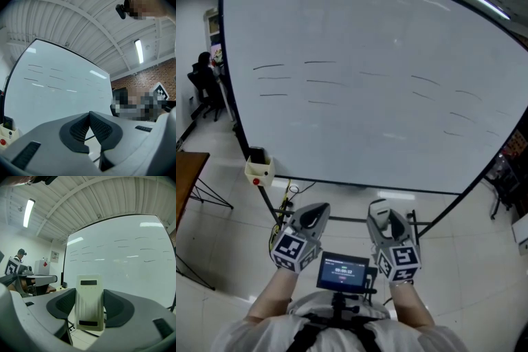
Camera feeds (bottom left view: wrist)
Question: How far would I have to move to get from the surface at (87, 288) to the surface at (86, 224) in a straight line?
Answer: I get 2080 mm.

Question: What's the camera's distance to the surface at (134, 234)?
Answer: I'd say 288 mm.

Question: How far does the surface at (87, 288) lie from the point of view of this shot?
Answer: The depth is 88 mm.

Question: does the camera sit more than 200 mm from the surface at (98, 239)
Return a boolean.
Answer: True

Question: Q: distance between the surface at (134, 234) and the surface at (54, 228)?
Answer: Approximately 2578 mm.

